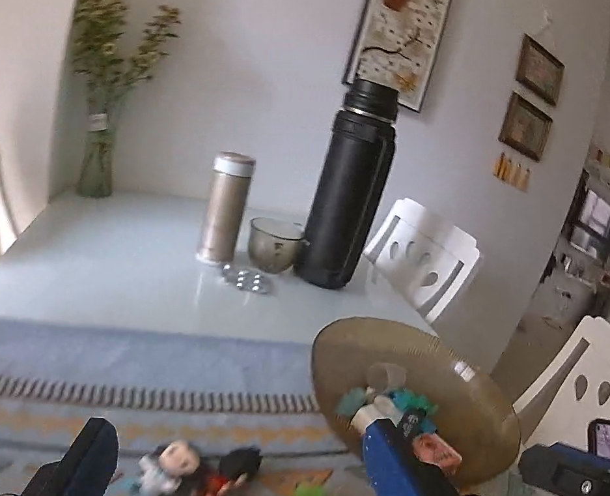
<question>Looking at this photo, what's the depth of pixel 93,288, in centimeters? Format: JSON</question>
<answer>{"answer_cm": 50.7}</answer>
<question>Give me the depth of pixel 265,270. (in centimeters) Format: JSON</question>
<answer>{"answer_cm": 72.5}</answer>
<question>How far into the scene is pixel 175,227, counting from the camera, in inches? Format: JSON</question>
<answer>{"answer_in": 32.2}</answer>
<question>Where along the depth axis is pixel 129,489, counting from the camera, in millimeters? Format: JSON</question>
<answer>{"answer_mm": 252}</answer>
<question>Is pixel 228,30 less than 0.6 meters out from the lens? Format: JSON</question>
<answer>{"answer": false}</answer>
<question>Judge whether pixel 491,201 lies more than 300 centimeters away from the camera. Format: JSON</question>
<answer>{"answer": false}</answer>
